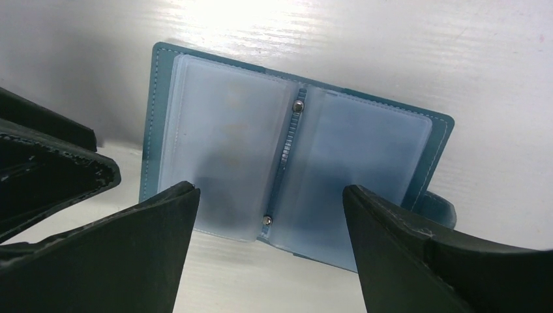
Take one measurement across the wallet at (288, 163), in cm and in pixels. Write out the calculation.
Actual size ≈ 18.6 cm
Edges: (146, 127), (452, 206)
Size in the image = √((452 − 146)² + (206 − 127)²) = 316 px
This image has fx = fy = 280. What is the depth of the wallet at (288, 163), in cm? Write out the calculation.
Depth = focal length × actual size / size in the image = 280 × 18.6 / 316 = 16.5 cm
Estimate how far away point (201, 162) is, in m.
0.16
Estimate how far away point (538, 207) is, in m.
0.17
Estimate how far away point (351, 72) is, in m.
0.15
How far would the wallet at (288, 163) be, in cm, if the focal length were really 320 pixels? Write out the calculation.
Depth = focal length × actual size / size in the image = 320 × 18.6 / 316 = 18.8 cm
